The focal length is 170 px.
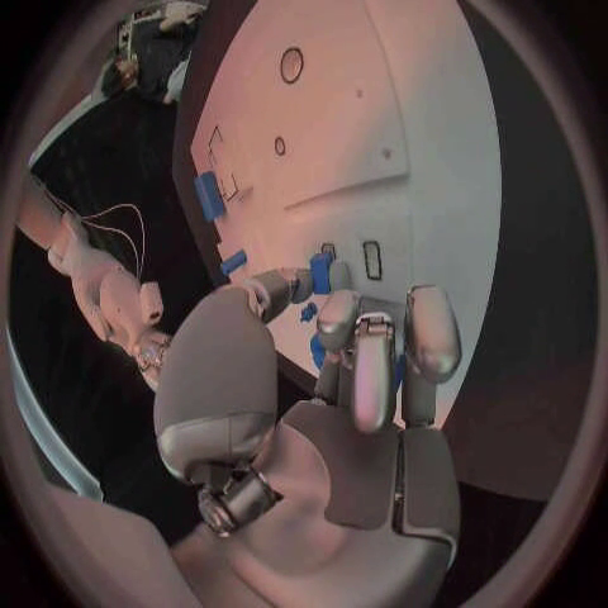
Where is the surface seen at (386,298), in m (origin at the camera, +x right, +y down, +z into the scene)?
(0.057, -0.004, 0.115)

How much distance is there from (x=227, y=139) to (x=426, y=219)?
0.631ft

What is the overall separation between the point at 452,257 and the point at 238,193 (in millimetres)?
195

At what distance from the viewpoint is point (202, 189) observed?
199 mm

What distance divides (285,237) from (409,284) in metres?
0.120

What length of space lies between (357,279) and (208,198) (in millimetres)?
230

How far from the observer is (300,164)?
10.8 centimetres

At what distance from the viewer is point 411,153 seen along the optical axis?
67mm

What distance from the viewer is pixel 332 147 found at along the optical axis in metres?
0.088

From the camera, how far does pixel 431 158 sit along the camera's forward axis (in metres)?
0.061

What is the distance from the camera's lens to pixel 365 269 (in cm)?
11.7

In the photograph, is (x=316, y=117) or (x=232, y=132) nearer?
(x=316, y=117)

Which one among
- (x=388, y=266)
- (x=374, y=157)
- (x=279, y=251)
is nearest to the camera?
(x=374, y=157)

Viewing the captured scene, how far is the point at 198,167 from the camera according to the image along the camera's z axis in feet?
0.767

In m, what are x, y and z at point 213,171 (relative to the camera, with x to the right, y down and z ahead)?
(-0.135, -0.152, 0.194)

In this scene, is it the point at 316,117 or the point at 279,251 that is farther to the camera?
the point at 279,251

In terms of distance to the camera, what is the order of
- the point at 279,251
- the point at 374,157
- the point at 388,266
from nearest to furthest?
the point at 374,157 → the point at 388,266 → the point at 279,251

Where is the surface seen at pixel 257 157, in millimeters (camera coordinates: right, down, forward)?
(-47, -110, 133)

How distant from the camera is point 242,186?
0.517ft

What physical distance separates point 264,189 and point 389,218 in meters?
0.124

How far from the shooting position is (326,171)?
9.9 centimetres

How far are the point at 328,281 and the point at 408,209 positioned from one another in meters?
0.068

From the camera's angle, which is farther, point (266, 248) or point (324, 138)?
point (266, 248)
